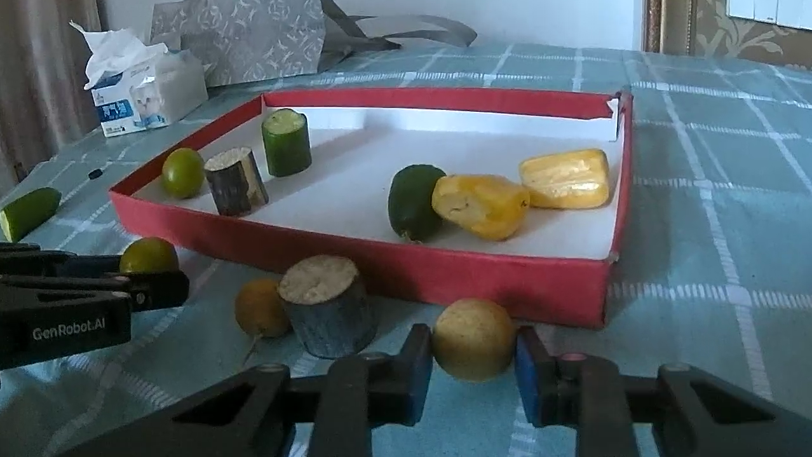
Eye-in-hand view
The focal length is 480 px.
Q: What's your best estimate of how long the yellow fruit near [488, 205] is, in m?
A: 0.046
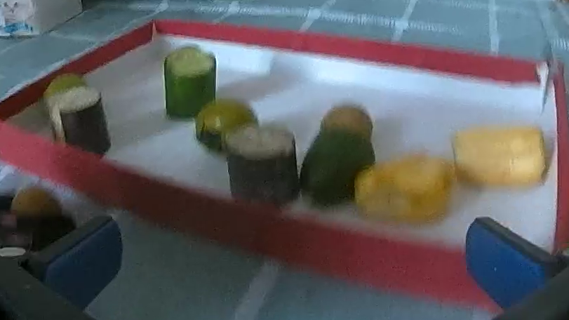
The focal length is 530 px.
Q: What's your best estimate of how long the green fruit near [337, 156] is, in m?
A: 0.041
